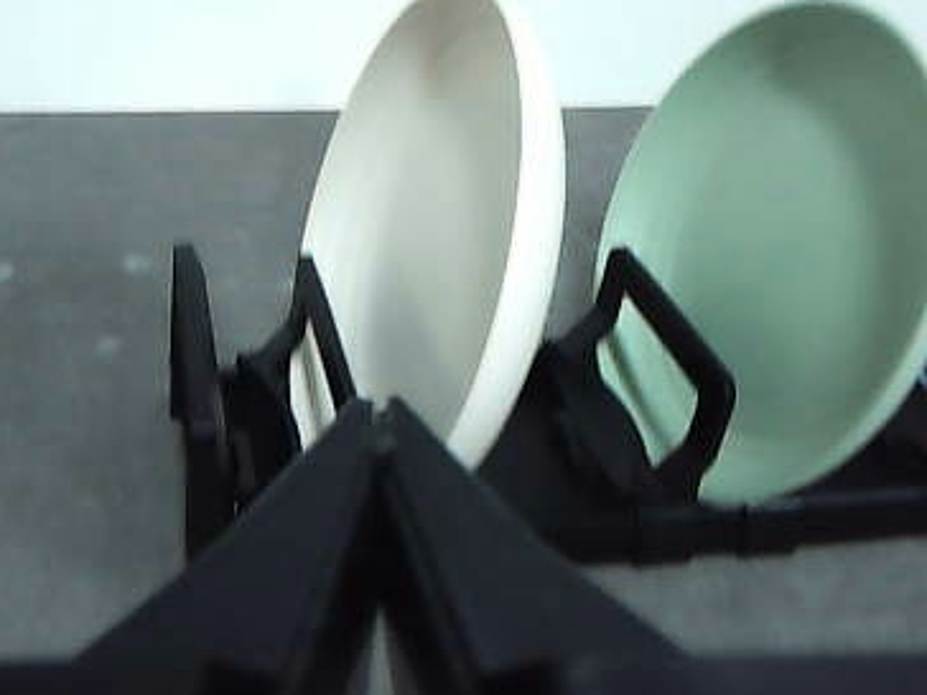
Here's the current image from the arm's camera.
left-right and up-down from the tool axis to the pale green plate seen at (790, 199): right by 6.6 inches, down by 3.6 inches
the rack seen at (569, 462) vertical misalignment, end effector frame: down by 7.6 inches
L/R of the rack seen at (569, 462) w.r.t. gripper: right
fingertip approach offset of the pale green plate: 13.2 inches
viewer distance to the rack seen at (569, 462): 18.6 inches
